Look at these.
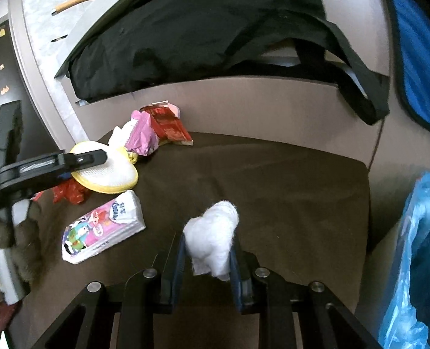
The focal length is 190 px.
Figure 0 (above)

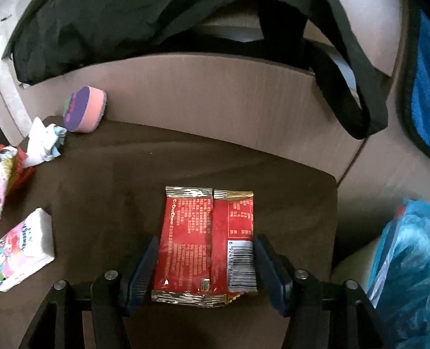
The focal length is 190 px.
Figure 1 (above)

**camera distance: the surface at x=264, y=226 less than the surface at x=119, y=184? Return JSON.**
{"value": true}

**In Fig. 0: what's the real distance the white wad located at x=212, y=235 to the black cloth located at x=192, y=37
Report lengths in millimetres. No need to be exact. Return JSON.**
{"value_mm": 237}

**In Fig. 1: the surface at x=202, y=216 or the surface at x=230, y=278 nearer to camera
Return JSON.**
{"value": "surface at x=230, y=278"}

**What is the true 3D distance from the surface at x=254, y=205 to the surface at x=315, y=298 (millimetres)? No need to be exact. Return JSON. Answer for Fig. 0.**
{"value_mm": 126}

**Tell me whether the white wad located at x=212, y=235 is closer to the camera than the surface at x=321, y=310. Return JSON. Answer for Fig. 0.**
{"value": false}

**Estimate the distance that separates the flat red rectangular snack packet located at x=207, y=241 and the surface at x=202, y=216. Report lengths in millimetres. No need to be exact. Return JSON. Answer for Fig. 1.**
{"value_mm": 20}

